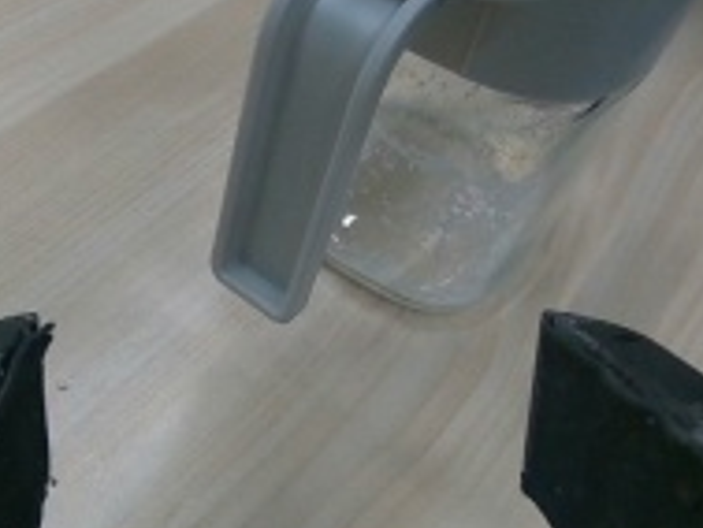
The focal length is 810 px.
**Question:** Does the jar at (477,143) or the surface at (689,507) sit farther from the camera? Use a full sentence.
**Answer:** In this photo, of the jar at (477,143) and the surface at (689,507), the more distant one is the jar at (477,143).

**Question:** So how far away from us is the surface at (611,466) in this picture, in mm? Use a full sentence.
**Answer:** The estimated depth of the surface at (611,466) from the camera is 87 millimeters.

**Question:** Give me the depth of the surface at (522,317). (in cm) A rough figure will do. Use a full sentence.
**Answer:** The distance from the camera to the surface at (522,317) is 21 centimeters.

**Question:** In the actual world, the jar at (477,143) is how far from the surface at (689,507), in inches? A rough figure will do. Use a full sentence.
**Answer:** The distance from the jar at (477,143) to the surface at (689,507) is 4 inches.

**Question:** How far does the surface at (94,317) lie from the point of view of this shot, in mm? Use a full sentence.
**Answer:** In this image, the depth of the surface at (94,317) is roughly 183 millimeters.

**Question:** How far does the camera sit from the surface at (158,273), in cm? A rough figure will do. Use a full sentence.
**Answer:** The surface at (158,273) is at a depth of 20 centimeters.

